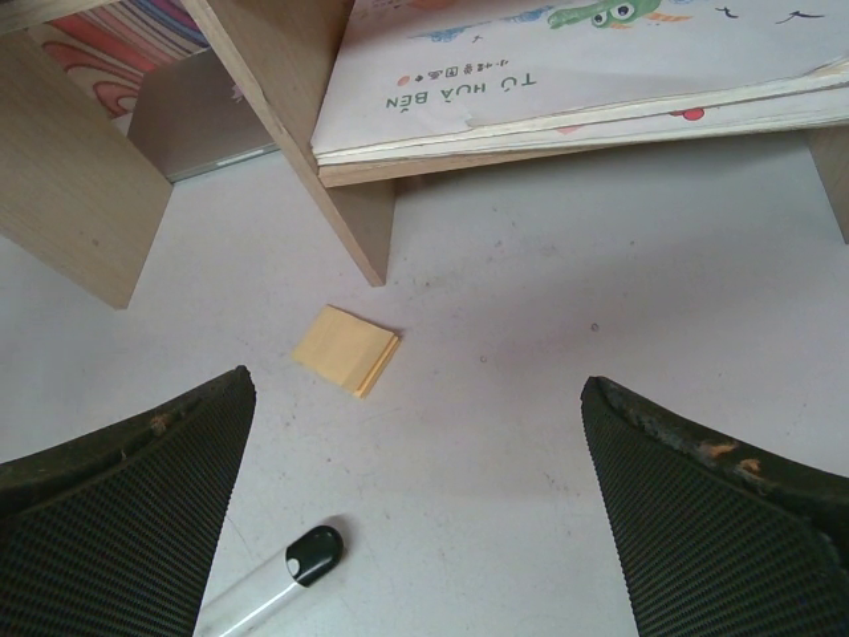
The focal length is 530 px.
[request] Give the along-axis distance from the fingertip plane to the marker. Measure in millimetres. Use a full sentence.
[reply] The gripper's remaining advance to be level with the marker is 7 mm.
[request] How far left or right of the fingertips is the marker, in millimetres? Use a full sentence.
[reply] Compared with the fingertips, the marker sits off to the side by 70 mm to the left.
